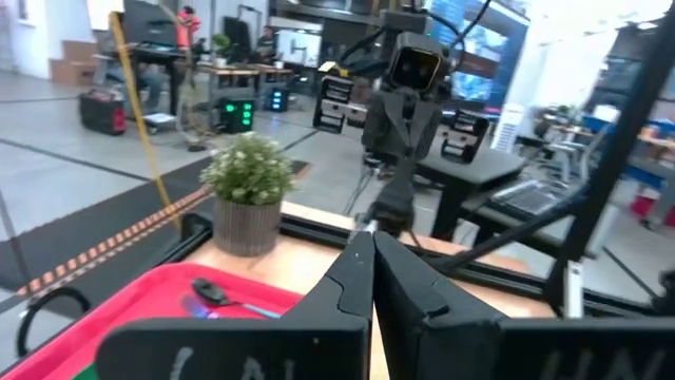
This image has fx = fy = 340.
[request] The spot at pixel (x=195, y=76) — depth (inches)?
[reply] 177.7 in.
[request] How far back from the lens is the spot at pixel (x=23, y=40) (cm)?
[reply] 495.2 cm.
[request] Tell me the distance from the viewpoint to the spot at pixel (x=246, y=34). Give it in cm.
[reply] 491.3 cm.
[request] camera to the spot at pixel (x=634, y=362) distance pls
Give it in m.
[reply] 0.036 m.
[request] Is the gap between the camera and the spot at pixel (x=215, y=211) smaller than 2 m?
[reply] Yes.
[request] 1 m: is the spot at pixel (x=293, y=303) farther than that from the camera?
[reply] No.
